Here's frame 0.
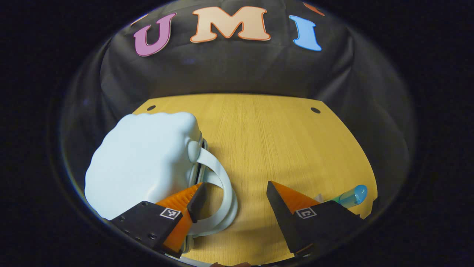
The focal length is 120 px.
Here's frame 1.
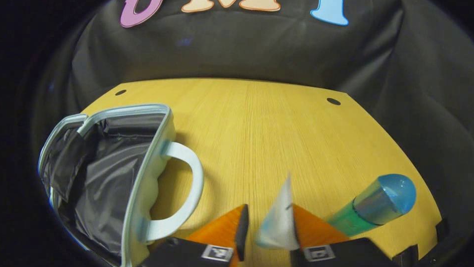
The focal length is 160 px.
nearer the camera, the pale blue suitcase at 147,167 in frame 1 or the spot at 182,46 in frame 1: The pale blue suitcase at 147,167 in frame 1
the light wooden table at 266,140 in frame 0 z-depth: 33.6 cm
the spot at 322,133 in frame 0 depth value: 35.4 cm
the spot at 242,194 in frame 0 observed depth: 22.2 cm
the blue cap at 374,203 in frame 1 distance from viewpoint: 6.5 cm
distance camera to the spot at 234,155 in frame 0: 30.3 cm
